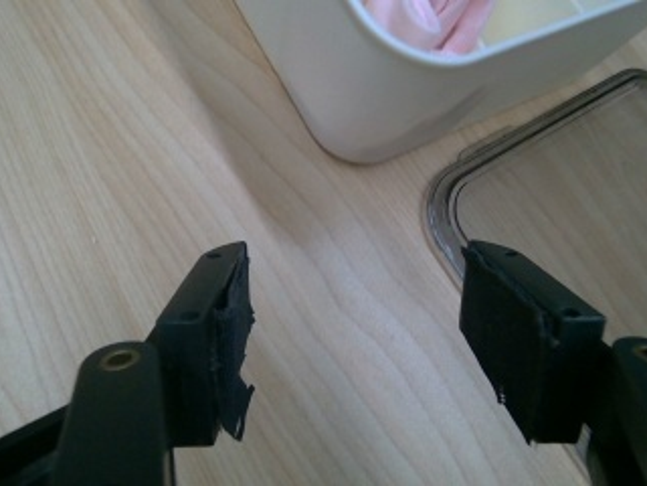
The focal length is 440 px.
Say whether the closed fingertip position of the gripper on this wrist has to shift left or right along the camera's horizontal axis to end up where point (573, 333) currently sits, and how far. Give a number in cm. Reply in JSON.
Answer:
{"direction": "right", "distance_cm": 3.0}

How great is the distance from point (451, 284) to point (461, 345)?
0.026 m

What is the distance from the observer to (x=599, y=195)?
0.229 meters

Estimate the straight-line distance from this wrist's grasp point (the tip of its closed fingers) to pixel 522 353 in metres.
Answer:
0.047

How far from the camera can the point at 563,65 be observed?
198mm

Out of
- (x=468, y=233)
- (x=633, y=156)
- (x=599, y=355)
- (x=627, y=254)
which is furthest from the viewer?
(x=633, y=156)

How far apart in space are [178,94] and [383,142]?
0.296 feet

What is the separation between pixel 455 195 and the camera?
8.09 inches

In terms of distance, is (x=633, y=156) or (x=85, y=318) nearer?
(x=85, y=318)

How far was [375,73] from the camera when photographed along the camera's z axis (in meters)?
0.141

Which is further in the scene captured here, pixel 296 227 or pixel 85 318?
pixel 296 227

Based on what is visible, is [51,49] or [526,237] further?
[526,237]

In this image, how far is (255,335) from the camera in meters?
0.165

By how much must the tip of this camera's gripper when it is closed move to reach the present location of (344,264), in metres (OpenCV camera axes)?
(0.001, 0.002, 0.071)

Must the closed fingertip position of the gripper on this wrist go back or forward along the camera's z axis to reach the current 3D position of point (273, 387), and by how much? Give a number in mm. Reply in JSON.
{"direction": "forward", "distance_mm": 49}

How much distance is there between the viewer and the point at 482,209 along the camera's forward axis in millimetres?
207

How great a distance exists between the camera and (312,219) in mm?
186

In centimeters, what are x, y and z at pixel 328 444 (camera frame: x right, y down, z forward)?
(0.2, 7.3, 16.0)

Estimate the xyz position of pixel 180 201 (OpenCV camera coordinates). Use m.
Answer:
(-0.057, -0.016, 0.174)

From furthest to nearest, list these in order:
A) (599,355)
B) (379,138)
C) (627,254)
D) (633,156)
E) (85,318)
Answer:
(633,156) → (627,254) → (379,138) → (85,318) → (599,355)

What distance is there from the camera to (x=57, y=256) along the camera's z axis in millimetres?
156

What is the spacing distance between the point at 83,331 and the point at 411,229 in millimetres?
136

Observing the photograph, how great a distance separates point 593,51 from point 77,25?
22.9cm

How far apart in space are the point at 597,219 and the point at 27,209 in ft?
0.841

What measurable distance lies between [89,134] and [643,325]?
263 mm

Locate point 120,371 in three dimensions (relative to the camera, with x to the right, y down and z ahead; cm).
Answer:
(-2.9, 1.8, 6.2)

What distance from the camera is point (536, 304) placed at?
0.072 metres
